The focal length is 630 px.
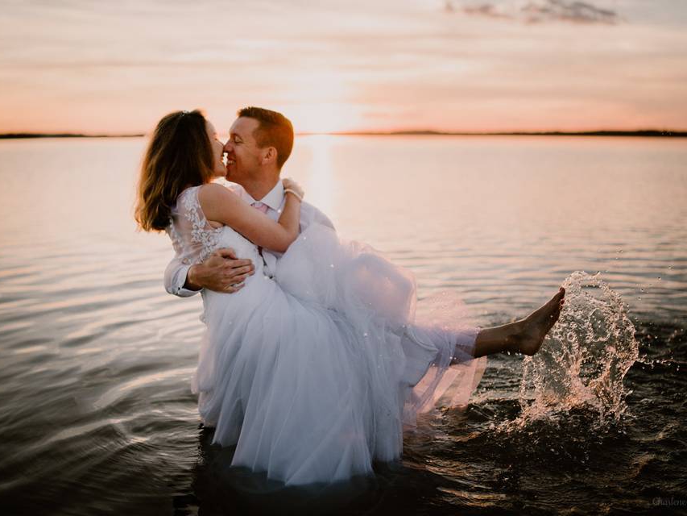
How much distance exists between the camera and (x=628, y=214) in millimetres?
20111

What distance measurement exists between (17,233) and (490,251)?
38.8 ft

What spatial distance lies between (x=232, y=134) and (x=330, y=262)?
136cm

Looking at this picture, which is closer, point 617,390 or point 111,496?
point 111,496

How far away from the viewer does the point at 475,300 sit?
955 cm

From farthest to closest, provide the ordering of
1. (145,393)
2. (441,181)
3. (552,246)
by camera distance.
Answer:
(441,181) > (552,246) > (145,393)

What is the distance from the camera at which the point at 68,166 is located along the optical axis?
54.5 meters

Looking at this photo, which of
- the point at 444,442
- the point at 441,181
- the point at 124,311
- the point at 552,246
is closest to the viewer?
the point at 444,442

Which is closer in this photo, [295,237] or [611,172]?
[295,237]

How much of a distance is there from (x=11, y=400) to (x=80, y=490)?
2.04 m

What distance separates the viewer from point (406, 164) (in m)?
61.9

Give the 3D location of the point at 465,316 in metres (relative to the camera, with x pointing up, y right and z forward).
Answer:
(-0.47, 0.99, 5.10)

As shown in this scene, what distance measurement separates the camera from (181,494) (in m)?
4.46

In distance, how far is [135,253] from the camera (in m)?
13.9

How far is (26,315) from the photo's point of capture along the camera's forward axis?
888 cm

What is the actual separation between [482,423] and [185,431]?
101 inches

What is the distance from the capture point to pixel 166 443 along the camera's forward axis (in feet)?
17.2

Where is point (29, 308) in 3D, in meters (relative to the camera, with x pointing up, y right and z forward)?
(-0.74, -4.65, 9.29)

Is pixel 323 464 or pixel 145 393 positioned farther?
pixel 145 393

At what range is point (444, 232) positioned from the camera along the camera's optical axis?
54.1 ft

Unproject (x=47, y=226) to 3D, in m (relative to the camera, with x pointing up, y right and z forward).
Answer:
(0.86, -8.21, 17.40)

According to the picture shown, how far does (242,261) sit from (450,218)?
15193mm

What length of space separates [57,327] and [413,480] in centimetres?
579
